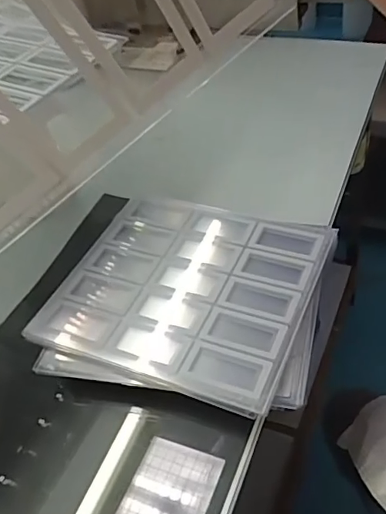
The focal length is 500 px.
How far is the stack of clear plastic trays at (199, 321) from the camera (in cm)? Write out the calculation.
Edges: (23, 329), (278, 406)
True span ≈ 28.8 cm
Span in the image = √((278 - 23)² + (406 - 329)²) = 266 px
Depth = focal length × true span / span in the image = 500 × 28.8 / 266 = 54.1 cm
